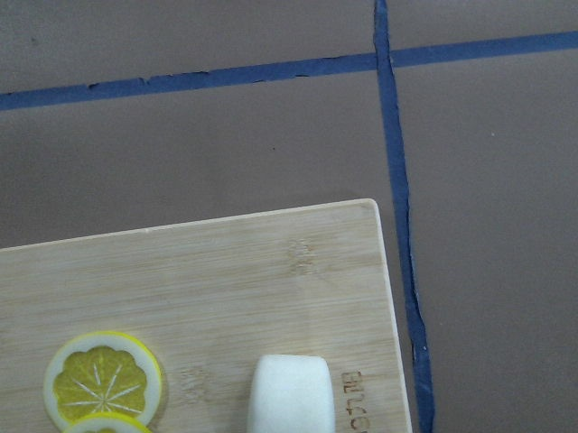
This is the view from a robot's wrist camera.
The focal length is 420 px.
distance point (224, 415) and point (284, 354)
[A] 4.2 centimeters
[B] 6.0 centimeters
[A]

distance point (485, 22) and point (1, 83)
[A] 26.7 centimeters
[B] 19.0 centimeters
[A]

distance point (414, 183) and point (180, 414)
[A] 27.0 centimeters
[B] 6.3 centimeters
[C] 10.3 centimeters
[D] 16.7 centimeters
[D]

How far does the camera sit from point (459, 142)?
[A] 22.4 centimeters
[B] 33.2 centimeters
[A]

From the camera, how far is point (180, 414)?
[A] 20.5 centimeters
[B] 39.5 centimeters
[A]

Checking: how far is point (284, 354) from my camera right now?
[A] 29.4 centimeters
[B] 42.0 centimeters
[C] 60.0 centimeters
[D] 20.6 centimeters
[D]

